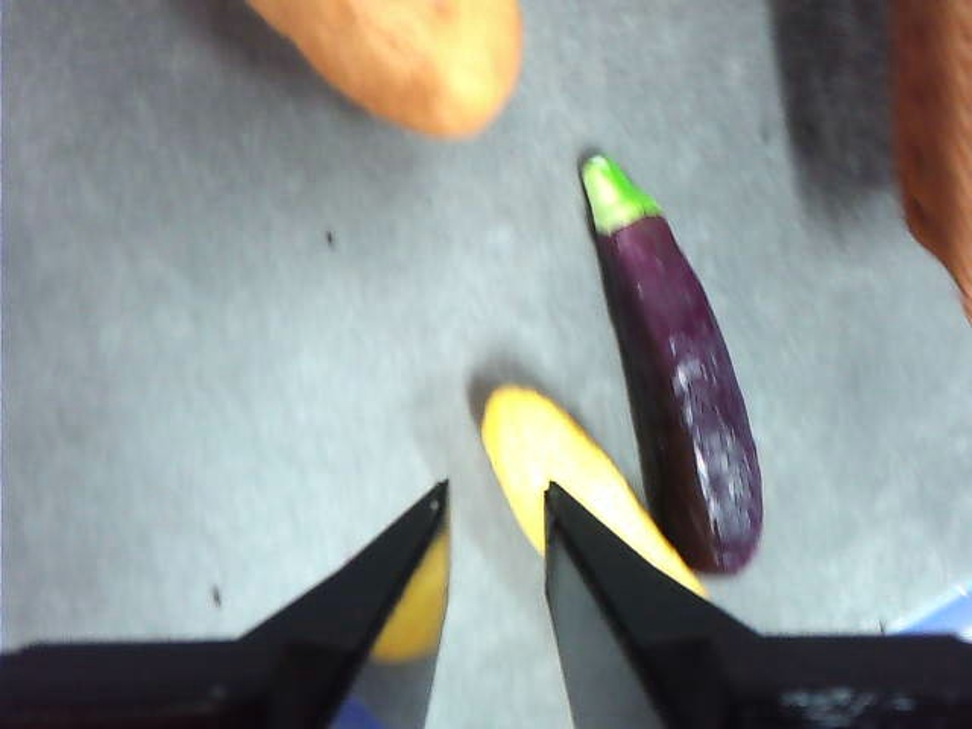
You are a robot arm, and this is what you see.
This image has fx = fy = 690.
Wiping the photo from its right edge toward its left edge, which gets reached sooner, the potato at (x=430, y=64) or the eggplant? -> the eggplant
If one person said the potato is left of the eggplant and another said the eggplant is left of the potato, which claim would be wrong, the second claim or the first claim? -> the second claim
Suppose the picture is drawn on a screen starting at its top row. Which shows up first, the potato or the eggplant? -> the potato
